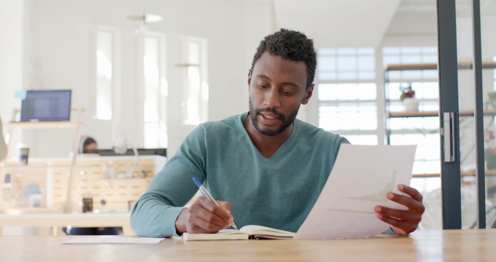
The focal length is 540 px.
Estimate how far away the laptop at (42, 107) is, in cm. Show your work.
Endpoints: (21, 105), (70, 105)
Actual span ≈ 31.2 cm
Span in pixels = 70 - 21 = 49 px
Distance from the camera = focal length · actual span / span in pixels = 540 · 31.2 / 49 = 343.8 cm
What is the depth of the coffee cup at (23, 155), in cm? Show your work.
Endpoints: (22, 143), (25, 165)
Actual span ≈ 13.8 cm
Span in pixels = √((25 - 22)² + (165 - 143)²) = 22 px
Distance from the camera = focal length · actual span / span in pixels = 540 · 13.8 / 22 = 338.7 cm
